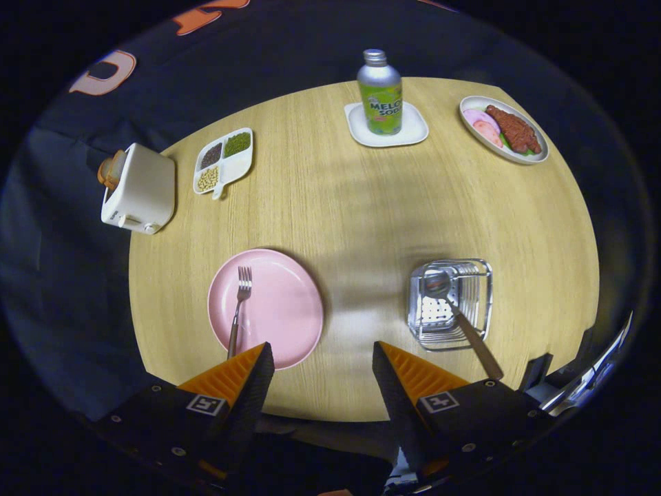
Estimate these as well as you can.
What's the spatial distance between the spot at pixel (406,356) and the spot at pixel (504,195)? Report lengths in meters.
~0.336 meters
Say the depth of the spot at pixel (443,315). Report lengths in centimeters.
~27.1 centimeters
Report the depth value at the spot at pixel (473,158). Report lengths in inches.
~11.8 inches
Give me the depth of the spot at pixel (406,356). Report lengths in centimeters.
~11.4 centimeters
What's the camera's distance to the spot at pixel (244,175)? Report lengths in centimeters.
~40.5 centimeters
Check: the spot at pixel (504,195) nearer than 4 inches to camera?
no
